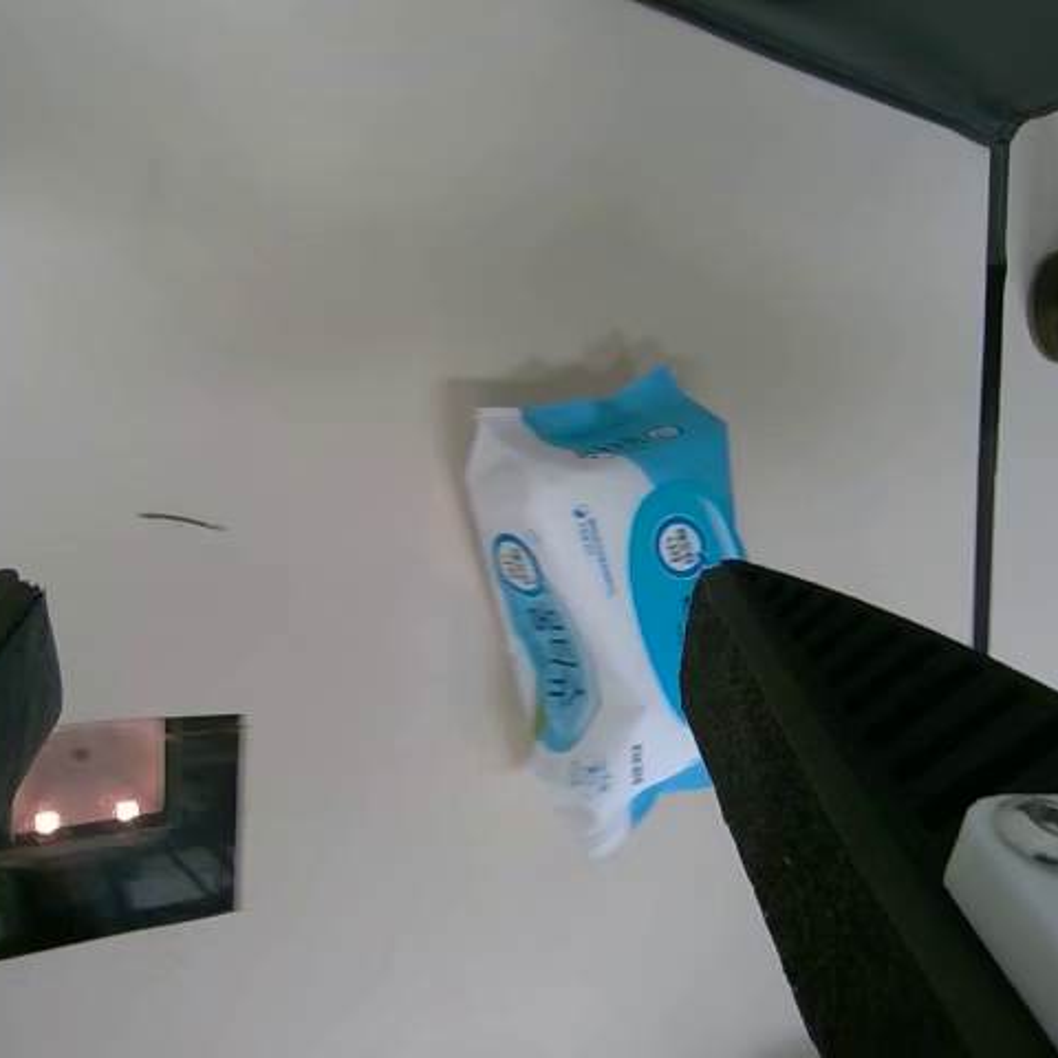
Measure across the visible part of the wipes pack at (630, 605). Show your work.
Actual span: about 13.0 cm
Endpoints: (582, 400), (675, 793)
Span in pixels = sqrt((675 - 582)^2 + (793 - 400)^2) = 404 px
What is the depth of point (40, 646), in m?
0.109
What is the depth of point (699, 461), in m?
0.256
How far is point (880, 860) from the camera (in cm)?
6.8
